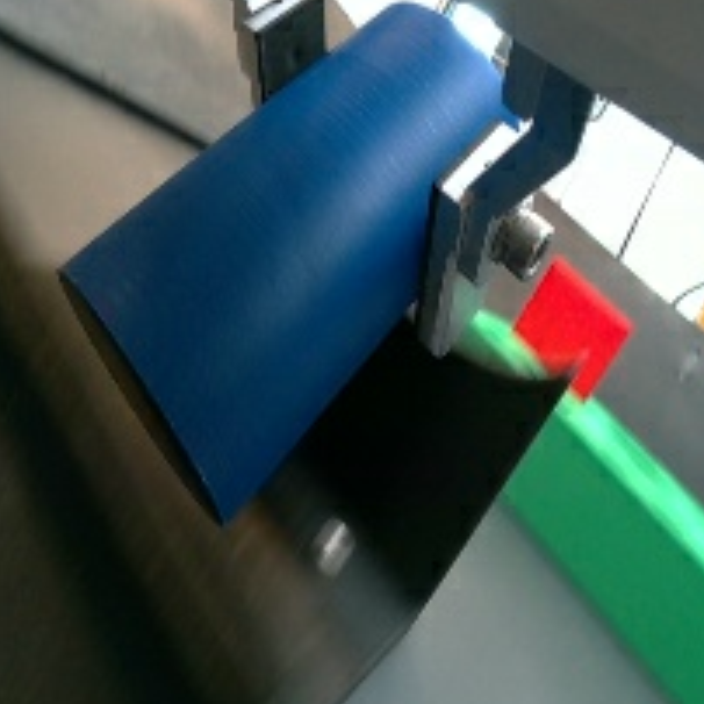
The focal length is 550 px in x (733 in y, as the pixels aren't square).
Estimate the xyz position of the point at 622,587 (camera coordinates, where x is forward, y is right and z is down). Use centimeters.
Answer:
(27.4, 13.4, 8.8)

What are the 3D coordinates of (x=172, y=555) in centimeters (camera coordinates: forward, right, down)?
(11.5, -3.8, 3.2)

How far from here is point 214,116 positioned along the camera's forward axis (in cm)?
40.4

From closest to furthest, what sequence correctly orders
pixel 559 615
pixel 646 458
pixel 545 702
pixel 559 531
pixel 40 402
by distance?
pixel 40 402, pixel 545 702, pixel 559 615, pixel 559 531, pixel 646 458

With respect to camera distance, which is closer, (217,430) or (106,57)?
(217,430)

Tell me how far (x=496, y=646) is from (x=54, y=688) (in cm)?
14.7

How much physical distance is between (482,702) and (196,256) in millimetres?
130

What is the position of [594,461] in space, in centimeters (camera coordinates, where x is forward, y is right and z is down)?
(28.1, 12.4, 4.2)

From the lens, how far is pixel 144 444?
0.438ft

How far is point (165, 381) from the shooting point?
0.297 feet

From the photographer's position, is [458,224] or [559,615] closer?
[458,224]

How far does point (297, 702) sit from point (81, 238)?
144 millimetres

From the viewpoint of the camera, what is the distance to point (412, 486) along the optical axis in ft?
0.513

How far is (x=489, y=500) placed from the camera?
148mm

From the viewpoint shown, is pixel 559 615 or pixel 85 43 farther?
pixel 85 43

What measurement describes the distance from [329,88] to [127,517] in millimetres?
82

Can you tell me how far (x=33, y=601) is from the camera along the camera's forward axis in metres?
0.093

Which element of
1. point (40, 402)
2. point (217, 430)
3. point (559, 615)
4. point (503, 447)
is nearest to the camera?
point (217, 430)

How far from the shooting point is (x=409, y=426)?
0.516 feet

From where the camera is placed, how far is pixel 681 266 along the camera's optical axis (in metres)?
1.757

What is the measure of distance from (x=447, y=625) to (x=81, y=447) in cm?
12.0

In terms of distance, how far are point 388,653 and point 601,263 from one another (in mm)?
484

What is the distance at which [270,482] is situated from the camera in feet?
0.500
